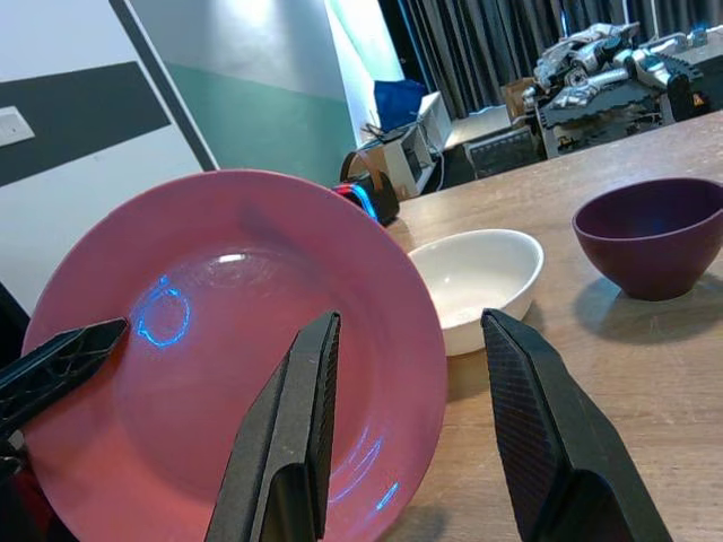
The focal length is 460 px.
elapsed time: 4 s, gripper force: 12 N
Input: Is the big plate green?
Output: No, the big plate is pink.
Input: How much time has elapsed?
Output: The elapsed time is 4 s.
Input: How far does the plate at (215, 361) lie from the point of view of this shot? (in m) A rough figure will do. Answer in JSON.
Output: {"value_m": 0.21}
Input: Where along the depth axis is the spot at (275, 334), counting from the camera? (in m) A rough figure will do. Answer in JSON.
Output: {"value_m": 0.21}
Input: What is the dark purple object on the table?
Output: A bowl.
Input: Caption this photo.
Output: Robot grippers hover near a plate and two bowls at a wooden table.
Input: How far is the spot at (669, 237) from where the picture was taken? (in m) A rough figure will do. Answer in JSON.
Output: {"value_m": 0.29}
